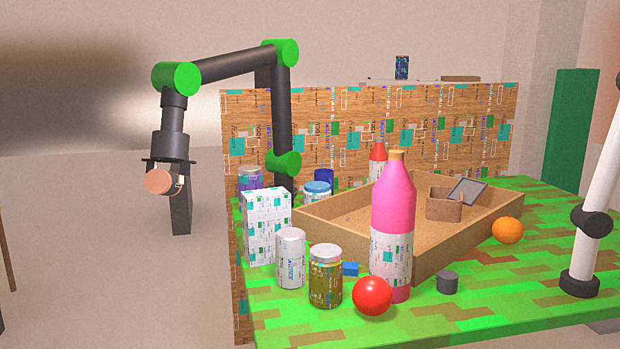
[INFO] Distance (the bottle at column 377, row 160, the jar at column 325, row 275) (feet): 2.5
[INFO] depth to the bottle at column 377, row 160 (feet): 5.1
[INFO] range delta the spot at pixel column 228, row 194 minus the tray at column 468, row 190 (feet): 1.0
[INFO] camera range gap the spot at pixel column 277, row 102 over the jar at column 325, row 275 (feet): 1.2
